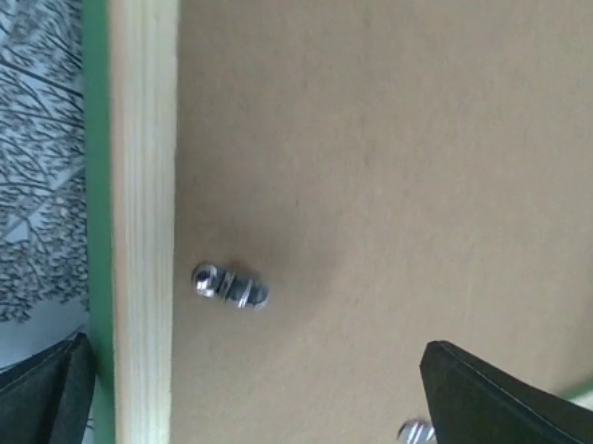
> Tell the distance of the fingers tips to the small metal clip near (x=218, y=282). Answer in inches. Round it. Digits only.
1
